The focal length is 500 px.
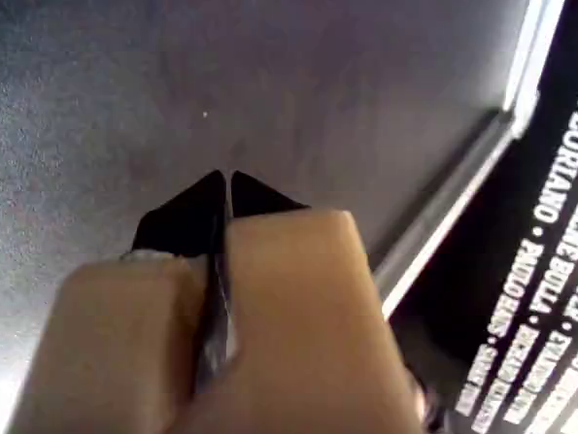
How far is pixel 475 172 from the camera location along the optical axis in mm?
495

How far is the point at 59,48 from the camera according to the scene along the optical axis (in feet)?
0.607

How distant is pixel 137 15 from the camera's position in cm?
20.0

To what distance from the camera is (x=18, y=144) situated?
189 mm

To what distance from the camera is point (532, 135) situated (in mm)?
618

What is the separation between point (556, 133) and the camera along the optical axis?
600 millimetres

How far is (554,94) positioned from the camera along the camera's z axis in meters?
0.576

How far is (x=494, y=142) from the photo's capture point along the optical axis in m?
0.502

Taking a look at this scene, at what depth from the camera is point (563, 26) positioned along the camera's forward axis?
0.525 metres
